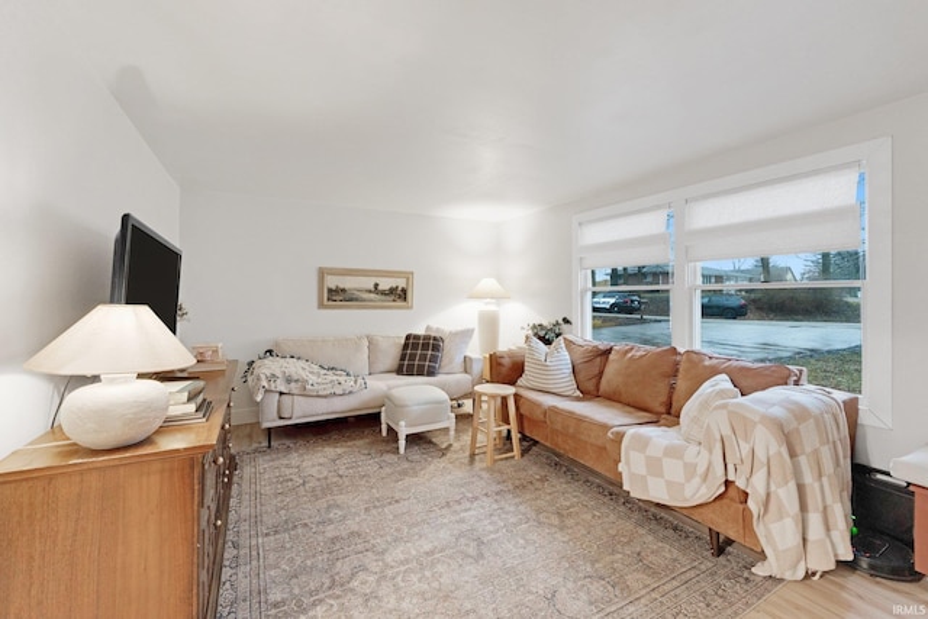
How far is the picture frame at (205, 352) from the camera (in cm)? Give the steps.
Opposite edges: (191, 351), (222, 350)
Actual size ≈ 23.6 cm
Size in pixels = √((222 − 191)² + (351 − 350)²) = 31 px
Focal length ≈ 410 px
Depth = focal length × actual size ÷ size in pixels = 410 × 23.6 ÷ 31 = 312.1 cm
